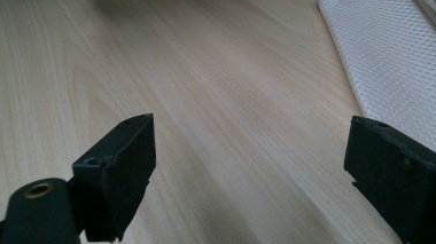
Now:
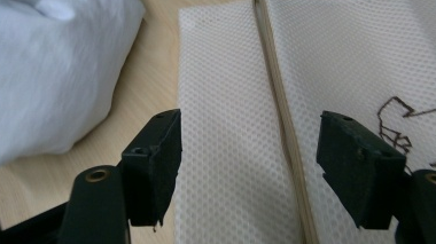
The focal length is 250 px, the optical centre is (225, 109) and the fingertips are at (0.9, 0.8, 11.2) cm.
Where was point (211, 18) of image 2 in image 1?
out of view
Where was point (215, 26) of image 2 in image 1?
[361, 5]
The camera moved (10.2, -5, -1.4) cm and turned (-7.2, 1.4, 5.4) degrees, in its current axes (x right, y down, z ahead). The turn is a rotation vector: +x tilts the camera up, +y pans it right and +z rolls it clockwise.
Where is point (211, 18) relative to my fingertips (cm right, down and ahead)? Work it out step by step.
Same point in image 1: out of view, so can't triangulate
Depth ~ 20.5 cm
Right of the camera = (x - centre x) * depth / focal length = (211 - 225) * 20.5 / 250 = -1.1 cm
Down from the camera = (y - centre y) * depth / focal length = (18 - 109) * 20.5 / 250 = -7.5 cm
From the fingertips = (right, down, depth) - fingertips = (-1.1, -7.5, 20.5) - (0.9, 0.8, 11.2) = (-2.0, -8.3, 9.3) cm
Between the fingers? no
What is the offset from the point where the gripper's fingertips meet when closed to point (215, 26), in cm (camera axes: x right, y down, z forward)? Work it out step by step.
Same point in image 1: (361, 5)
Lens distortion: small
Corrected for the turn = (361, 5) rotated by (7.2, -1.4, -5.4) degrees = (350, -46)
Shift in x = 350 - 215 = 135 px
Pixels from centre = 350 - 225 = 125 px
Depth = (focal length * move right - pixels from centre * move ahead) / shift = (250 * 10.2 - 125 * (-1.4)) / 135 = (2550 - (-175)) / 135 = 2725 / 135 = 20.2 cm
Right of the camera = (x - centre x) * depth / focal length = (215 - 225) * 20.2 / 250 = -0.8 cm
Down from the camera = (y - centre y) * depth / focal length = (26 - 109) * 20.2 / 250 = -6.7 cm
From the fingertips = (right, down, depth) - fingertips = (-0.8, -6.7, 20.2) - (0.9, 0.8, 11.2) = (-1.7, -7.5, 9.0) cm
Between the fingers? no
